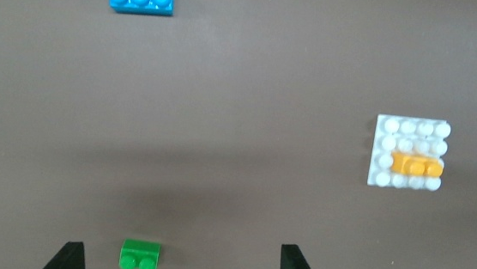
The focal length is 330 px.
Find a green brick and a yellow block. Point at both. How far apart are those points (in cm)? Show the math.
Green brick: pixel (138, 253), depth: about 54.9 cm
Yellow block: pixel (407, 164), depth: about 56.3 cm
Offset in the image plane: about 47.8 cm
Depth offset = 56.3 - 54.9 = 1.4 cm
Total distance = sqrt(offset in the image plane^2 + depth offset^2) = sqrt(47.8^2 + 1.4^2) = 47.8 cm
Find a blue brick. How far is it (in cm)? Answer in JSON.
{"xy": [130, 0], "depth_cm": 49.0}
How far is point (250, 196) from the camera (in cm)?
58.7
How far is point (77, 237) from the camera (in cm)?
57.8
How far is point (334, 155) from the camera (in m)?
0.588
